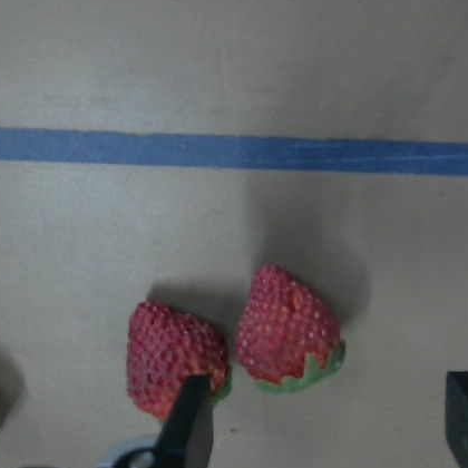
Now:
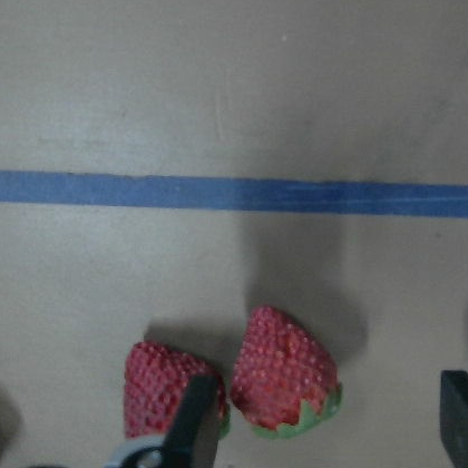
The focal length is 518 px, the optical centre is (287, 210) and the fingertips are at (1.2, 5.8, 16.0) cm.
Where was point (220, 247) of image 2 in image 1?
[225, 206]
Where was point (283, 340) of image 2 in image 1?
[287, 296]
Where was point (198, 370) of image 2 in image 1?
[201, 330]
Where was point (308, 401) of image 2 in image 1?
[313, 354]
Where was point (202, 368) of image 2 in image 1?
[204, 328]
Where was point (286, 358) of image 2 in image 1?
[291, 313]
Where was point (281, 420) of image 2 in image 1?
[286, 373]
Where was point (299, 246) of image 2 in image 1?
[303, 205]
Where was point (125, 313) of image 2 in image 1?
[129, 274]
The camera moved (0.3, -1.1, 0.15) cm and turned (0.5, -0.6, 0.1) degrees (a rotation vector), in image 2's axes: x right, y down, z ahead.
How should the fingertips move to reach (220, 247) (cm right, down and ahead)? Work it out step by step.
Match in image 1: (225, 206)
Lens distortion: small
Corrected for the turn = (225, 206) rotated by (-0.5, 0.6, -0.1) degrees = (230, 211)
Shift in y = 211 − 247 = -36 px
Pixels from centre = 211 − 210 = 1 px
Depth = (focal length × move down − pixels from centre × move ahead) ÷ shift = (518 × (-1.1) − 1 × 0.15) ÷ (-36) = (-569.8 − 0.15) ÷ (-36) = -569.95 ÷ (-36) = 15.8 cm
Right of the camera = (x − centre x) × depth ÷ focal length = (220 − 287) × 15.8 ÷ 518 = -2.0 cm
Down from the camera = (y − centre y) × depth ÷ focal length = (247 − 210) × 15.8 ÷ 518 = 1.1 cm
From the fingertips = (right, down, depth) − fingertips = (-2.0, 1.1, 15.8) − (1.2, 5.8, 16.0) = (-3.2, -4.7, -0.2) cm
If I closed now, would that point be between the fingertips? no
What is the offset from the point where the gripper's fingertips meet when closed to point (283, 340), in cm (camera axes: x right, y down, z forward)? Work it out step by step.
Match in image 1: (287, 296)
Lens distortion: small
Corrected for the turn = (287, 296) rotated by (-0.5, 0.6, -0.1) degrees = (293, 301)
Shift in y = 301 − 340 = -39 px
Pixels from centre = 301 − 210 = 91 px
Depth = (focal length × move down − pixels from centre × move ahead) ÷ shift = (518 × (-1.1) − 91 × 0.15) ÷ (-39) = (-569.8 − 13.65) ÷ (-39) = -583.45 ÷ (-39) = 15.0 cm
Right of the camera = (x − centre x) × depth ÷ focal length = (283 − 287) × 15.0 ÷ 518 = -0.1 cm
Down from the camera = (y − centre y) × depth ÷ focal length = (340 − 210) × 15.0 ÷ 518 = 3.8 cm
From the fingertips = (right, down, depth) − fingertips = (-0.1, 3.8, 15.0) − (1.2, 5.8, 16.0) = (-1.3, -2.0, -1.0) cm
If I closed now, would that point be between the fingertips? no
